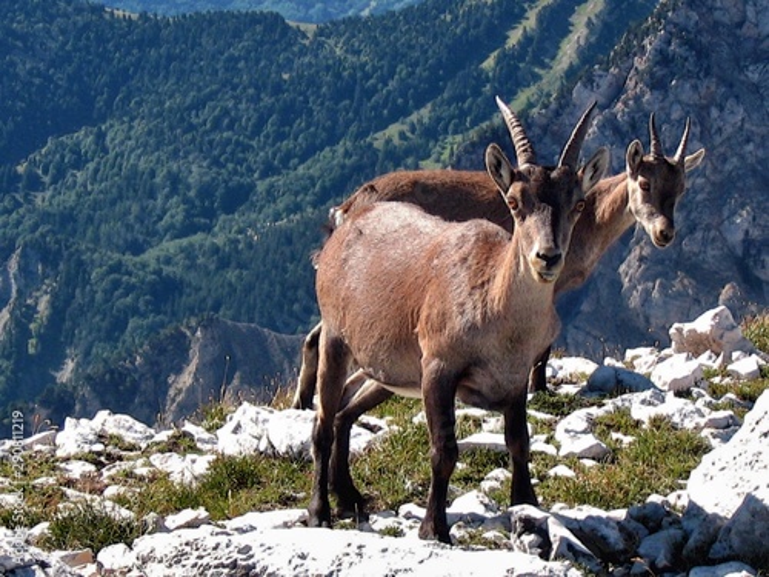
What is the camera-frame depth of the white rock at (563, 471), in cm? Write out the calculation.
Edges: (547, 472), (576, 474)
Actual size across the line of sight ≈ 26.0 cm
Size in pixels = √((576 − 547)² + (474 − 472)²) = 29 px
Focal length ≈ 1240 px
Depth = focal length × actual size ÷ size in pixels = 1240 × 26.0 ÷ 29 = 1111.7 cm
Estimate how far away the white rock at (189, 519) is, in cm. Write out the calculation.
Edges: (163, 522), (209, 515)
Actual size across the line of sight ≈ 38.4 cm
Size in pixels = √((209 − 163)² + (522 − 515)²) = 47 px
Depth = focal length × actual size ÷ size in pixels = 1240 × 38.4 ÷ 47 = 1013.1 cm
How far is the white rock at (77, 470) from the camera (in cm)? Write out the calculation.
Edges: (59, 466), (97, 469)
Actual size across the line of sight ≈ 38.2 cm
Size in pixels = √((97 − 59)² + (469 − 466)²) = 38 px
Depth = focal length × actual size ÷ size in pixels = 1240 × 38.2 ÷ 38 = 1246.5 cm
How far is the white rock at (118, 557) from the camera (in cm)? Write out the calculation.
Edges: (96, 559), (136, 560)
Actual size across the line of sight ≈ 29.7 cm
Size in pixels = √((136 − 96)² + (560 − 559)²) = 40 px
Depth = focal length × actual size ÷ size in pixels = 1240 × 29.7 ÷ 40 = 920.7 cm
